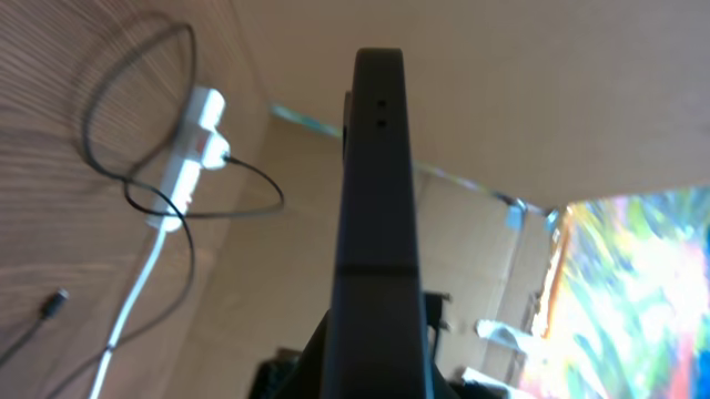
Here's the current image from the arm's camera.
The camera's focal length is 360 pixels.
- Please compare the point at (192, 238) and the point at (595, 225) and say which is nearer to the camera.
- the point at (192, 238)
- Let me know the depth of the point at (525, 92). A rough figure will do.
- 476 mm
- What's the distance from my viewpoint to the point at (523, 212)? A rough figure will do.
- 1009 mm
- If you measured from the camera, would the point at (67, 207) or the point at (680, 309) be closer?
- the point at (67, 207)
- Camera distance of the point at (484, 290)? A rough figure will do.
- 975 mm
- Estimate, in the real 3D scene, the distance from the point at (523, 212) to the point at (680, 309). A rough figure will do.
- 556 mm
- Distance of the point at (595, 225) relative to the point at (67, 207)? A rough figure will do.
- 1189 mm
